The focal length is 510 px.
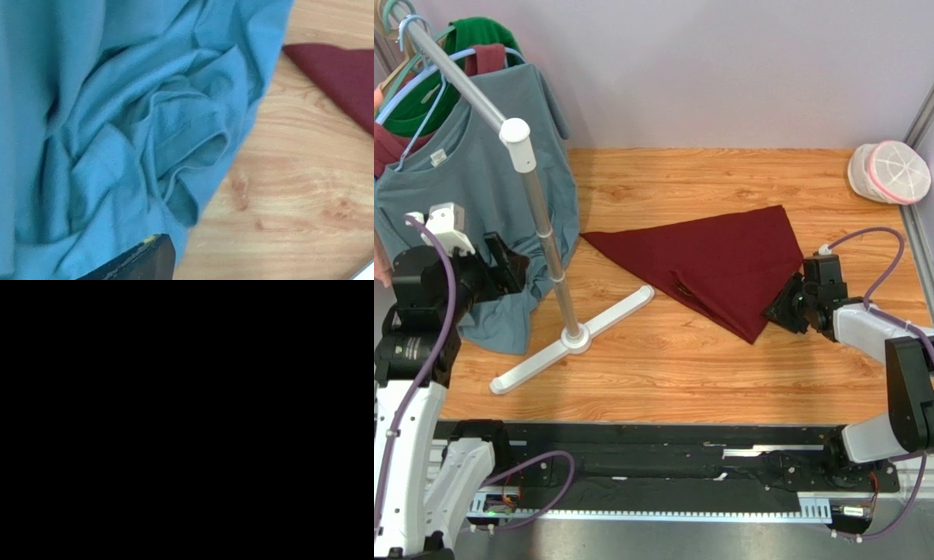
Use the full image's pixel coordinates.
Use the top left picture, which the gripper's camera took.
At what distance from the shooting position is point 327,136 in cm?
44.0

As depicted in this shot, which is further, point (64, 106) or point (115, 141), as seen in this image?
point (115, 141)

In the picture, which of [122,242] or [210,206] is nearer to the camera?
[122,242]

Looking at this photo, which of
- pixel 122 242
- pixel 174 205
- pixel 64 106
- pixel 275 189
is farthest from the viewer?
pixel 275 189

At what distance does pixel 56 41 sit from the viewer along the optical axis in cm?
28.5

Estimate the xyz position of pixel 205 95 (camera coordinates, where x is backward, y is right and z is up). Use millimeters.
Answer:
(-391, 15, 33)

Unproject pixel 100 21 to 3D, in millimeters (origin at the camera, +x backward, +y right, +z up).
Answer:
(-291, -44, 62)

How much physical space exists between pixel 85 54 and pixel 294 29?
24.6 cm

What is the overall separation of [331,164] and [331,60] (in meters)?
0.095

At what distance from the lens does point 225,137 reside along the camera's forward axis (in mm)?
375

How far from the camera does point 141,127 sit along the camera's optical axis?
376 mm

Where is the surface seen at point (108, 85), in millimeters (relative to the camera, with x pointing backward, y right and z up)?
(-398, -55, 39)

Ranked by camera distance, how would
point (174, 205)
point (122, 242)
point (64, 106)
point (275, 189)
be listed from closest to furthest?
point (64, 106)
point (122, 242)
point (174, 205)
point (275, 189)

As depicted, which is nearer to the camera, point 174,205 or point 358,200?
point 174,205

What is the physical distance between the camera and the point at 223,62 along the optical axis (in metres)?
0.407

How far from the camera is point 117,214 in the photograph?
362 millimetres

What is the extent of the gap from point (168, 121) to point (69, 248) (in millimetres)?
114

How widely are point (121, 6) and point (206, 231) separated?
17.2cm

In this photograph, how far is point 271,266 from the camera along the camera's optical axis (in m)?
0.392

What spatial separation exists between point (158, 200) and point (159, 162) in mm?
34

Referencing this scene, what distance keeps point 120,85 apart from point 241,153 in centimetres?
10.8

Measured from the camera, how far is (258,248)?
0.396 m

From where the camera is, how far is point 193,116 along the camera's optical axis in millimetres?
387
